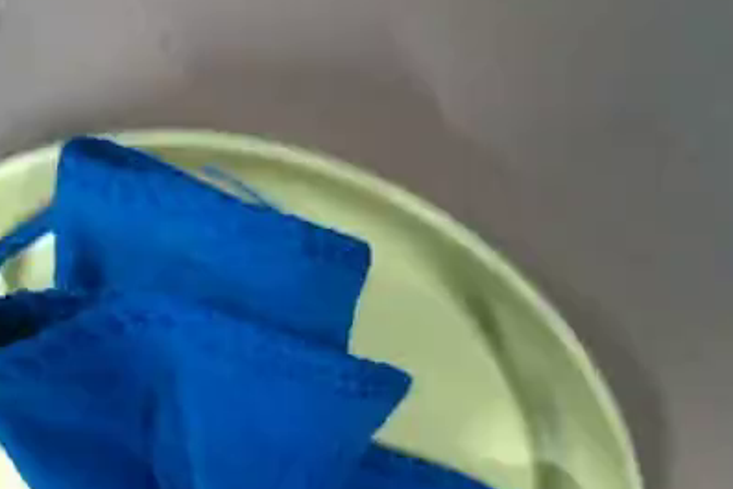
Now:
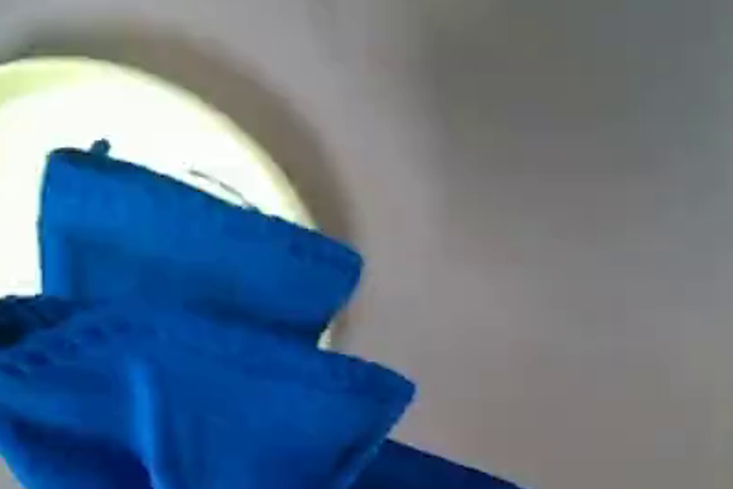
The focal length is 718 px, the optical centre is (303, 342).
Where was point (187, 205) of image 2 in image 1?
moved
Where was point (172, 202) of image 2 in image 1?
moved
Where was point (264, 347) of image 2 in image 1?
moved
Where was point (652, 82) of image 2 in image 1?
out of view
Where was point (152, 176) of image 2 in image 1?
moved
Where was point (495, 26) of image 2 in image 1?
out of view
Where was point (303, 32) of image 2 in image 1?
out of view
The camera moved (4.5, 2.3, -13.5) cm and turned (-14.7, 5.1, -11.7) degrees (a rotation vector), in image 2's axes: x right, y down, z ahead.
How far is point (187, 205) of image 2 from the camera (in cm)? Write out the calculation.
Match in image 1: it moved, so can't triangulate
Depth by eye ≈ 11.0 cm
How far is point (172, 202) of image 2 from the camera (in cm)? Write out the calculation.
Match in image 1: it moved, so can't triangulate
Depth by eye ≈ 11.0 cm
